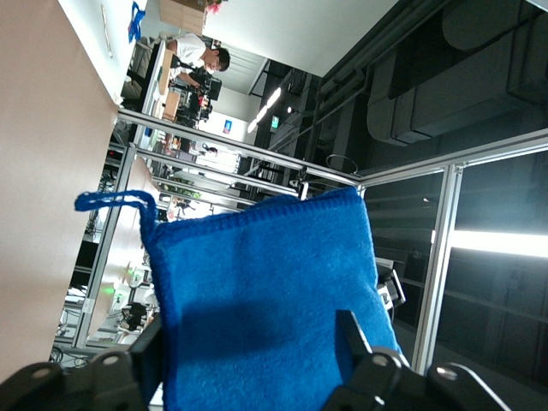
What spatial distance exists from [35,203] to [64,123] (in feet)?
0.740

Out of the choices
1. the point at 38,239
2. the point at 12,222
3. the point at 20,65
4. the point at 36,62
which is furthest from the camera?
the point at 38,239

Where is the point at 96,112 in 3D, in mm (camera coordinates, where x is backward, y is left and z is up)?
(-1106, 606, 325)

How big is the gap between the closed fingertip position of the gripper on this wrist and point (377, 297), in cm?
6.4

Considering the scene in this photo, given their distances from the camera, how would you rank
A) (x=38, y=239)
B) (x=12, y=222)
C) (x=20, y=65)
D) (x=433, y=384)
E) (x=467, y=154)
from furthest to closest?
1. (x=467, y=154)
2. (x=38, y=239)
3. (x=12, y=222)
4. (x=20, y=65)
5. (x=433, y=384)

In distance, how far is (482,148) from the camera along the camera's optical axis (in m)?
0.986

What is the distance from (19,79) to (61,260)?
696 millimetres

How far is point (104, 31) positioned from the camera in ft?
3.321

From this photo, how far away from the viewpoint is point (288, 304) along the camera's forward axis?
0.491 ft

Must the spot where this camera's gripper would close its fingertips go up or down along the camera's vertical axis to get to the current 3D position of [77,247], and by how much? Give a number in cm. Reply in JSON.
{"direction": "down", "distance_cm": 8.4}

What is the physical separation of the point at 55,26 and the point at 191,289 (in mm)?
845

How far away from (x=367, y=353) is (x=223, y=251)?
0.067m

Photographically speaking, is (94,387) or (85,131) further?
(85,131)

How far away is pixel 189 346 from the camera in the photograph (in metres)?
0.130

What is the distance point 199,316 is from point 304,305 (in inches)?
1.87

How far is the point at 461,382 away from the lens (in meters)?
0.098

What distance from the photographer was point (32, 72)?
0.672 metres

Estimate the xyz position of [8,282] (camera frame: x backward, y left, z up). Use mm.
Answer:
(-790, 643, -177)

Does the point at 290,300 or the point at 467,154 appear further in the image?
the point at 467,154

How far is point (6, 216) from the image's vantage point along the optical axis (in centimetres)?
70.9

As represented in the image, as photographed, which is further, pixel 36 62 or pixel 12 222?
pixel 12 222

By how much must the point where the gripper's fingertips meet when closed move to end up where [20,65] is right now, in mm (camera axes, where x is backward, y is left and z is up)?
(-458, 474, 334)

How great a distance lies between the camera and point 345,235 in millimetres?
166

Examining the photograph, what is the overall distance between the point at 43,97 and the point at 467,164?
45.94 inches

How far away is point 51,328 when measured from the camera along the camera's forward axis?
119.7 centimetres

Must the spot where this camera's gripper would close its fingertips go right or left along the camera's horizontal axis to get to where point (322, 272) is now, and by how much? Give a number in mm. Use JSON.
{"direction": "right", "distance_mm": 32}

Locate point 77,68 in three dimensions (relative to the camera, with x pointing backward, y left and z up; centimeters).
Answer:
(-86.9, 52.7, 37.3)
